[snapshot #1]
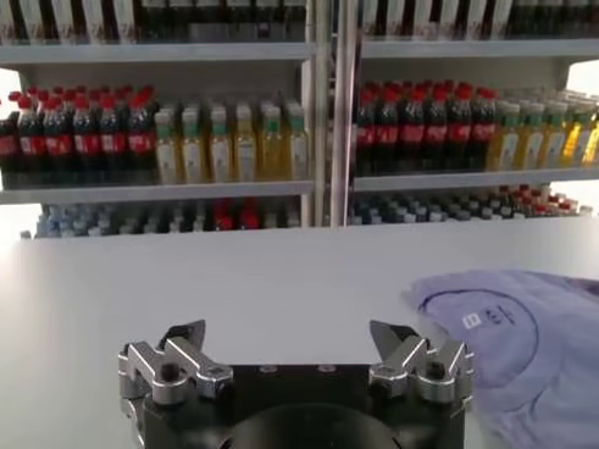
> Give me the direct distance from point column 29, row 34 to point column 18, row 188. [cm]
39.7
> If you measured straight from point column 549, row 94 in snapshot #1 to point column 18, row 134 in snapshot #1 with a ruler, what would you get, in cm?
162.1
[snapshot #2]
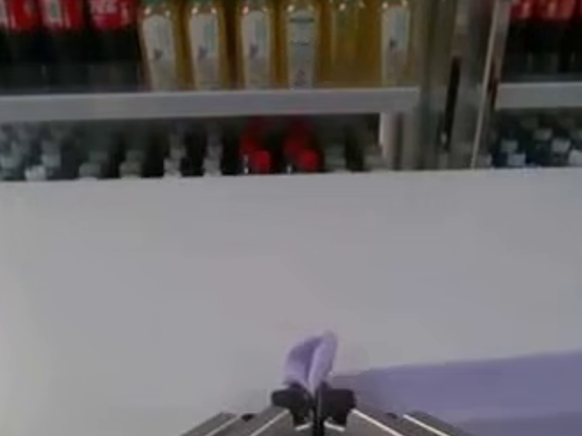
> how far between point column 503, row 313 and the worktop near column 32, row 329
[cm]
22.9
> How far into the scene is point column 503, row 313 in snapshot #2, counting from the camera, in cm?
28.7
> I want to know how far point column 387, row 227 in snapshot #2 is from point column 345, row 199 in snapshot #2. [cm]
4.6
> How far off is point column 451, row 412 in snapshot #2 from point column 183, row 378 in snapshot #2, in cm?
11.8
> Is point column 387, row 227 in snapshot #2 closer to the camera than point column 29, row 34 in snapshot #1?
yes
